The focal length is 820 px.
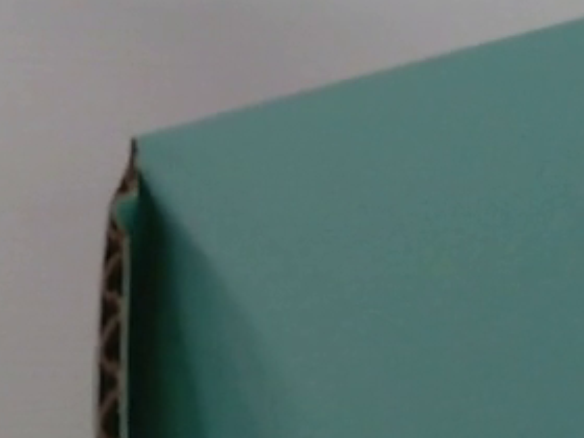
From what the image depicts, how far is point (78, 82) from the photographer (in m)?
0.27

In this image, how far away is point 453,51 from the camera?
32.9 cm

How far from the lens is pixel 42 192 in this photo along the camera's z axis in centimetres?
24.3

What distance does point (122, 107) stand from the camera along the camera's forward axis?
267 millimetres

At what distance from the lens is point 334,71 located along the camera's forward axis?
30.8 centimetres

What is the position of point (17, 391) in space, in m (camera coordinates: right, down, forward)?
(-0.075, 0.047, 0.215)

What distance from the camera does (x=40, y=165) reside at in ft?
0.81

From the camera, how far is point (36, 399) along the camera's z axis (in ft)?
0.71

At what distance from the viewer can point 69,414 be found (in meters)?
0.22

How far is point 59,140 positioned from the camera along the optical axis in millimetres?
253
